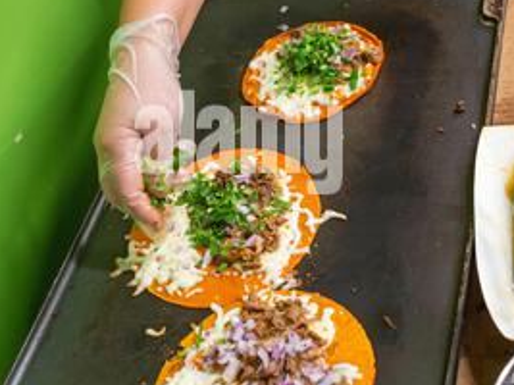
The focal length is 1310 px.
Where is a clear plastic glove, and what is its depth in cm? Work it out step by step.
Position in the image: (139, 112)
Endpoints: (126, 212), (153, 16)
Size in pixels = √((153 − 126)² + (212 − 16)²) = 198 px
Actual size ≈ 14.8 cm
Distance from the camera = focal length × actual size ÷ size in pixels = 1310 × 14.8 ÷ 198 = 97.9 cm
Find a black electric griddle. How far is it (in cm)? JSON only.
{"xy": [351, 260], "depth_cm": 94.5}
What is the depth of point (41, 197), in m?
1.052
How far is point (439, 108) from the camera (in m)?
1.020
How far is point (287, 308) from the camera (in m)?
0.919
